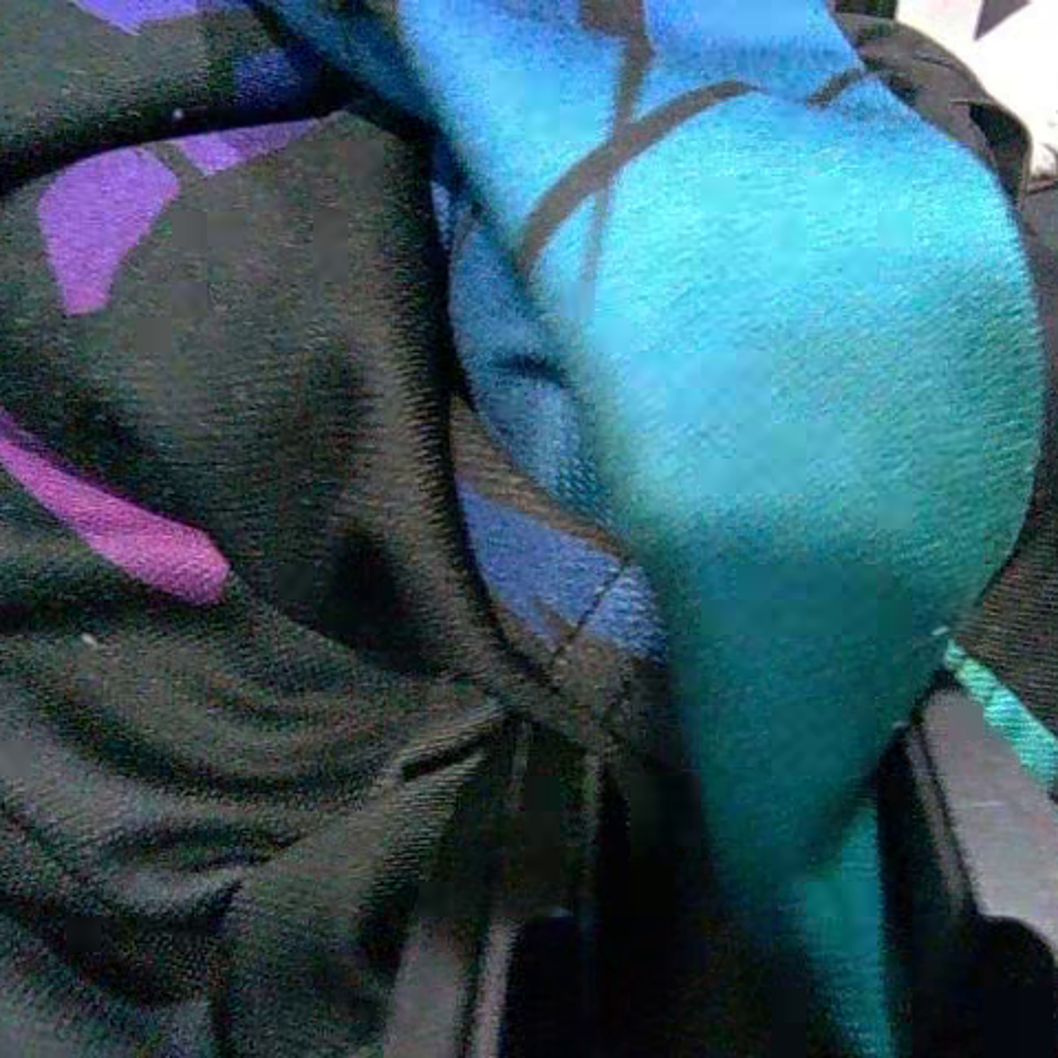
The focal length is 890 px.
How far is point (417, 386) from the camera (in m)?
0.083
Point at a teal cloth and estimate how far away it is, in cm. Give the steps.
Pixel: (790, 318)
Edge pixels: (604, 515), (1030, 293)
Apparent size = √((1030 − 604)² + (515 − 293)²) = 480 px
Actual size ≈ 3.7 cm
Distance = focal length × actual size / apparent size = 890 × 3.7 / 480 = 6.9 cm
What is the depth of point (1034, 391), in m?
0.068
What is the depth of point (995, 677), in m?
0.090
